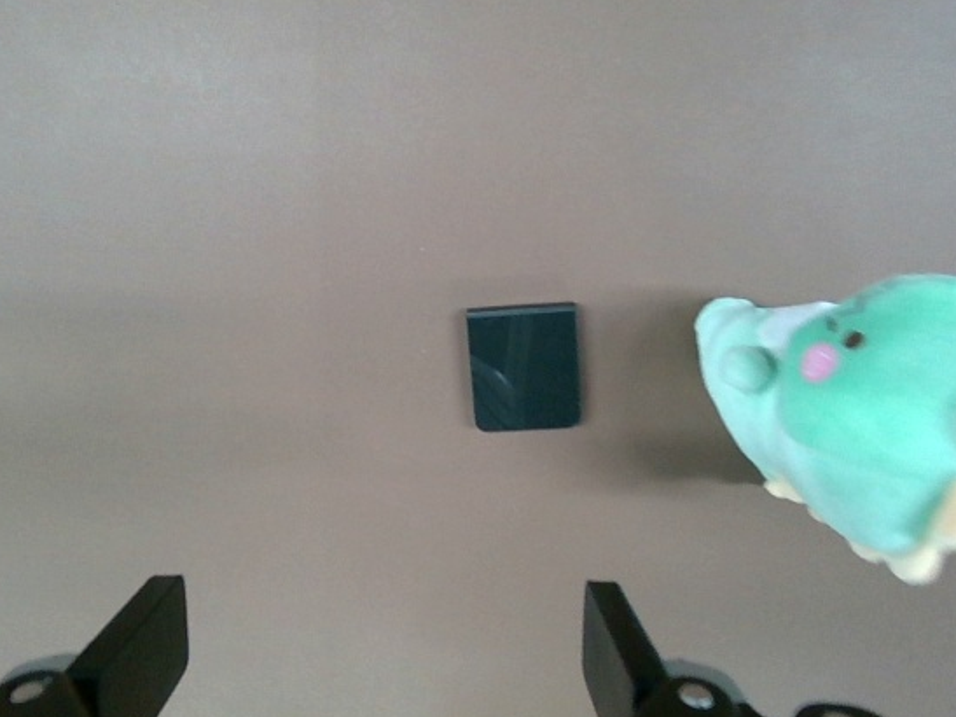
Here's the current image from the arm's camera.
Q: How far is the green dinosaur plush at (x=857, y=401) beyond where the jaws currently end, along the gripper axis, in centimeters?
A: 11.5 centimeters.
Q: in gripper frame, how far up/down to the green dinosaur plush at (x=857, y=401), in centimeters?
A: Up by 2.6 centimeters.
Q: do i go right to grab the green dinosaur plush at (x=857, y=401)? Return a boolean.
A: True
